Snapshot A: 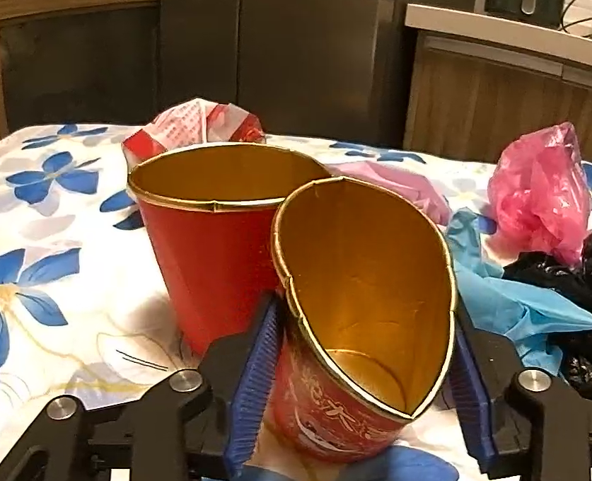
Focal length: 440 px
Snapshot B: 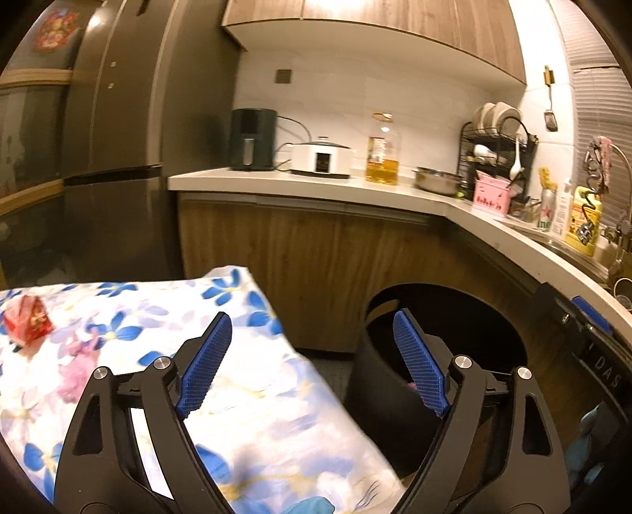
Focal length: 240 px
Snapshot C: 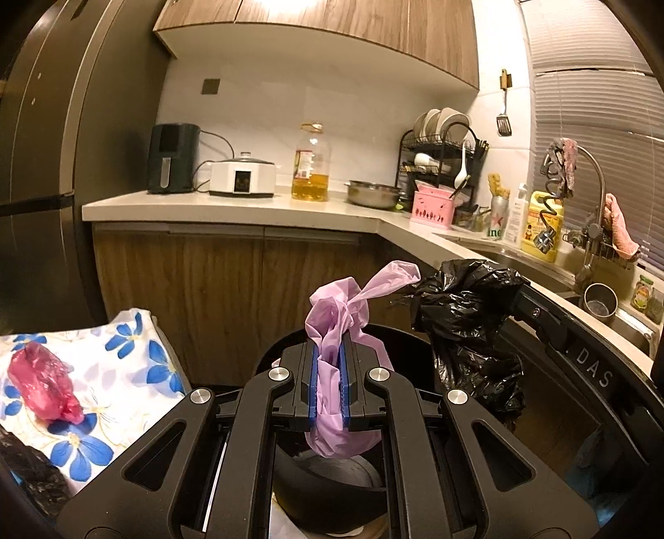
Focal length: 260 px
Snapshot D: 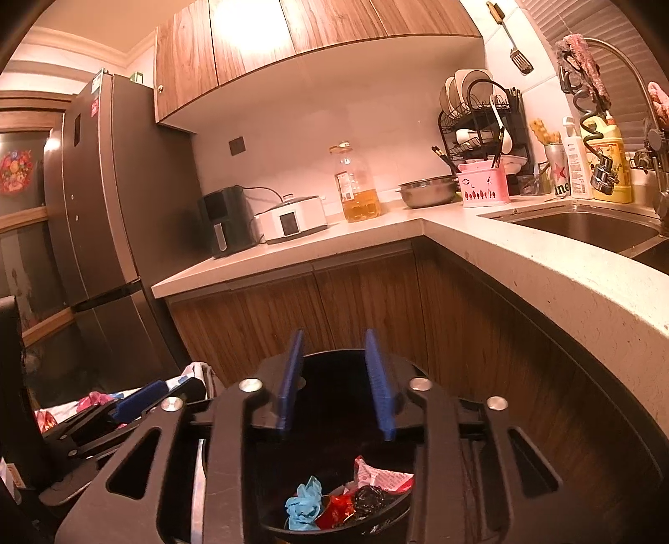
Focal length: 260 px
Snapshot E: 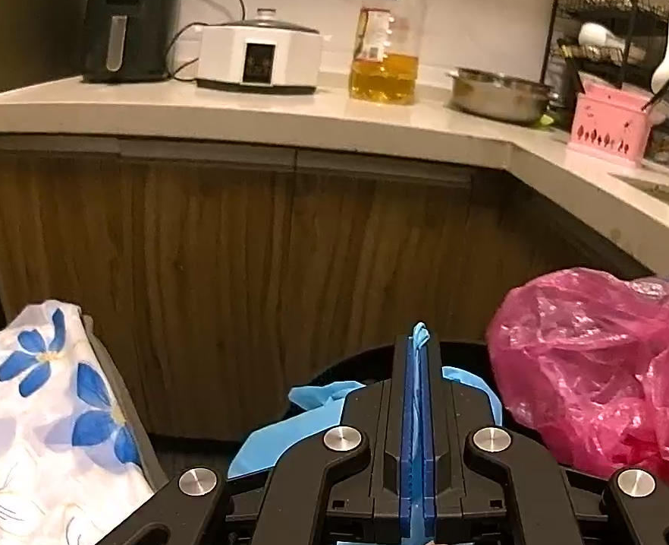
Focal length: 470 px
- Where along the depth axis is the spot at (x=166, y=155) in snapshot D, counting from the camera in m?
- 0.967 meters from the camera.
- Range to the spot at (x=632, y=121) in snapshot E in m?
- It's 0.663 meters away.
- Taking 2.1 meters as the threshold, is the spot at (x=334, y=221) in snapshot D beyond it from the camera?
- No.
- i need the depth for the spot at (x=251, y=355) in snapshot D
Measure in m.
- 0.872 meters.
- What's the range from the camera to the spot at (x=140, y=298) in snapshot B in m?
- Depth: 0.340 meters.
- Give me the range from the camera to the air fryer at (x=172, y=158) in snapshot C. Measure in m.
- Looks like 0.804 meters.
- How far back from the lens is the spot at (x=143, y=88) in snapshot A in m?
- Approximately 1.256 meters.
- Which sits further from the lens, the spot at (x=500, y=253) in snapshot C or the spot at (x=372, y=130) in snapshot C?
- The spot at (x=372, y=130) in snapshot C is further away.
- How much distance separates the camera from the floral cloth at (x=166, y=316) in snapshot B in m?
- Approximately 0.317 meters.
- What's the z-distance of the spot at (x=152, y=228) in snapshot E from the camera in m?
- I'd say 0.734 meters.
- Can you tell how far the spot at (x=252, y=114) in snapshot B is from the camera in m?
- About 0.956 meters from the camera.
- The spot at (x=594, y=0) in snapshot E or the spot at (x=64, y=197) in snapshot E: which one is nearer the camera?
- That's the spot at (x=64, y=197) in snapshot E.
